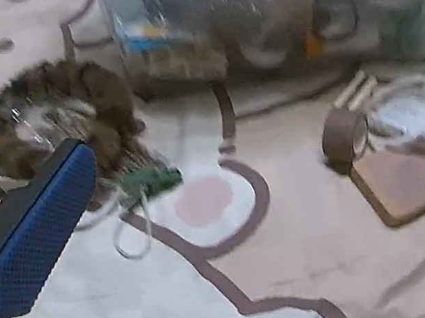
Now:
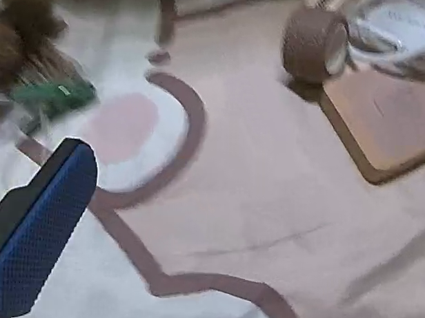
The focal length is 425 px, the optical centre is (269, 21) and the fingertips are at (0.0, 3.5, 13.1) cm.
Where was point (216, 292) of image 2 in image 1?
[289, 308]
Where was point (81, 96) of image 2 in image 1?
[171, 179]
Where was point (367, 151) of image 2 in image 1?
[386, 204]
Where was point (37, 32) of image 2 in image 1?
[128, 130]
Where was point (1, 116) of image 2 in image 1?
[105, 196]
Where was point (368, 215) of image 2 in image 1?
[391, 248]
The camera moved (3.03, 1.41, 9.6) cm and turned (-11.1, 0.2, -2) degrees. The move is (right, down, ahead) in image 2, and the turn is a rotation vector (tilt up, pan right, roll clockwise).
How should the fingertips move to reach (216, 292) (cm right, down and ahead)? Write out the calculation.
Match in image 1: (289, 308)
Lens distortion: too large to triangulate
Estimated depth ≈ 16.6 cm
Right of the camera ≈ -2.4 cm
Down from the camera ≈ 12.5 cm
From the fingertips = (right, down, depth) − fingertips = (-2.4, 12.5, 16.6) − (0.0, 3.5, 13.1) = (-2.4, 9.0, 3.5) cm
Is that point where the fingertips would close? no
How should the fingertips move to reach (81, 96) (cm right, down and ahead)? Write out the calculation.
Match in image 1: (171, 179)
Lens distortion: too large to triangulate
Estimated depth ≈ 23.2 cm
Right of the camera ≈ -11.2 cm
Down from the camera ≈ 4.4 cm
From the fingertips = (right, down, depth) − fingertips = (-11.2, 4.4, 23.2) − (0.0, 3.5, 13.1) = (-11.2, 0.9, 10.1) cm
Is that point where the fingertips would close? no
